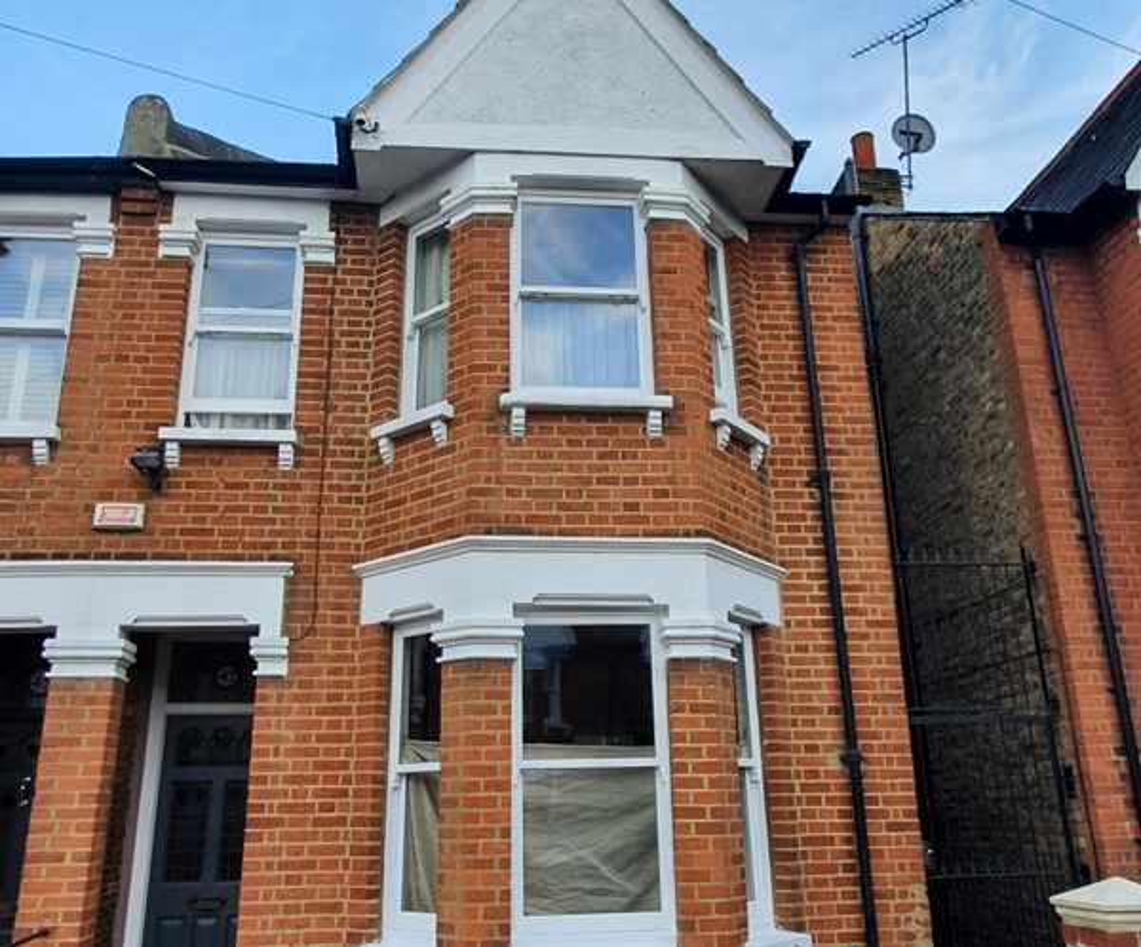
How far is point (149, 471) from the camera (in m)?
6.564
